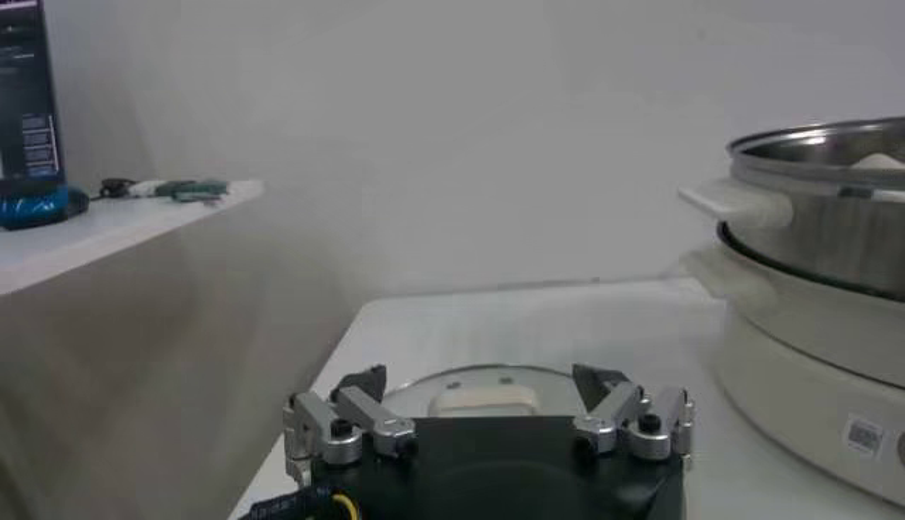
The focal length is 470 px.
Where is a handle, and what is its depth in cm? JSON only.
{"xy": [743, 205], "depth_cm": 31.1}
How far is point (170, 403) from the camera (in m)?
0.846
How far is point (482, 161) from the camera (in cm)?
66.0
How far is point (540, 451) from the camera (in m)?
0.155
